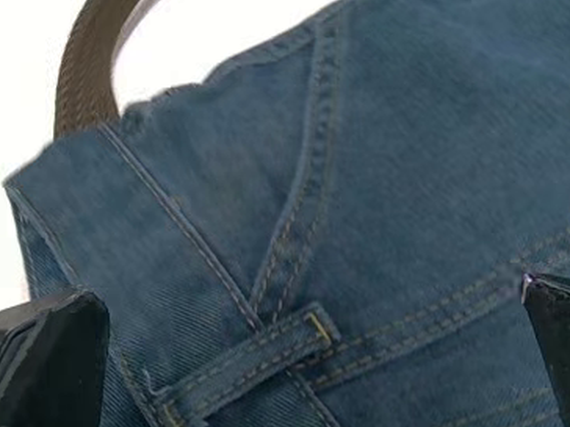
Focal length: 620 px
1. Looking at this photo, what's the depth of pixel 371,404? A rough figure will do.
0.16 meters.
2. Tell me if pixel 436,229 is nearer to the camera than 0.27 meters.
Yes.
3. pixel 299,301 or pixel 230,74 nearer to camera
Pixel 299,301.
4. depth of pixel 509,216
A rough figure will do.
0.20 meters.
5. So how far away from us is pixel 436,251 in this picture? A rough figure will do.
0.19 meters.
6. I want to know how far pixel 331,362 is from the camera. A rough figure will do.
0.17 meters.
7. Pixel 331,362 is how far from pixel 509,216? A rough figure will do.
0.08 meters.
